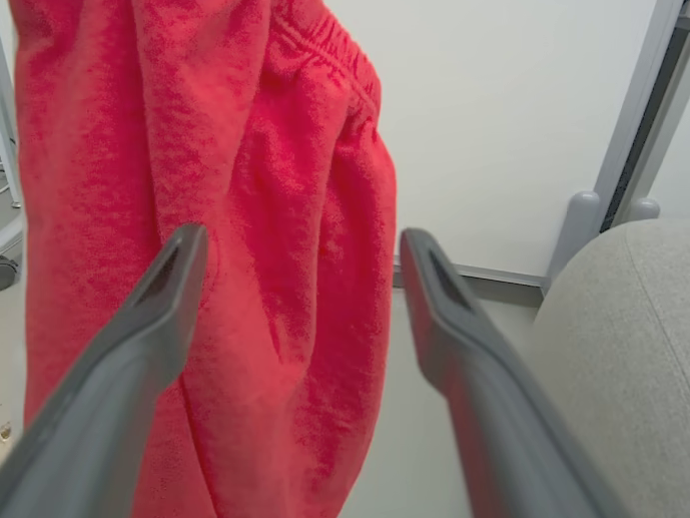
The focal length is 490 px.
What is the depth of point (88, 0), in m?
0.107
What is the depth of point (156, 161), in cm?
11.0
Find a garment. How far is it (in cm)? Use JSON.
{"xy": [201, 90], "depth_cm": 10.9}
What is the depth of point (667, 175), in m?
0.666
